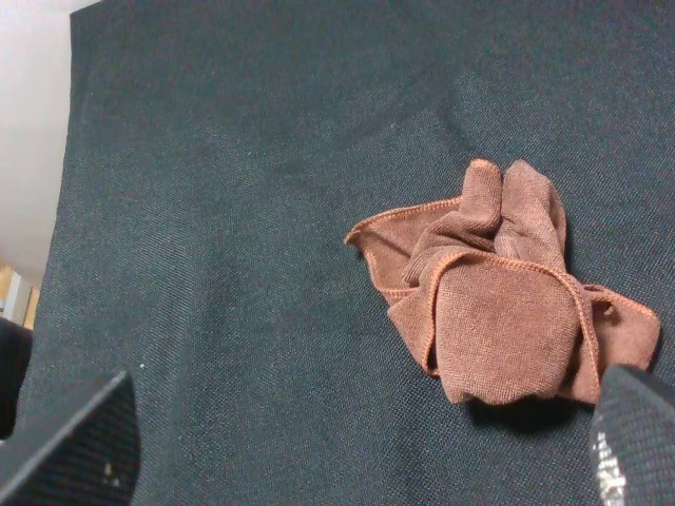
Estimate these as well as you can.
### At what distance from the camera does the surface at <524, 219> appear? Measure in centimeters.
36.9 cm

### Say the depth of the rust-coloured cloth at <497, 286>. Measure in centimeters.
34.5 cm

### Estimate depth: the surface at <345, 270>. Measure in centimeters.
42.1 cm

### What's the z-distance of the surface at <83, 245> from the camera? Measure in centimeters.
47.1 cm

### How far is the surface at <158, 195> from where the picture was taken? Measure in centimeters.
48.3 cm

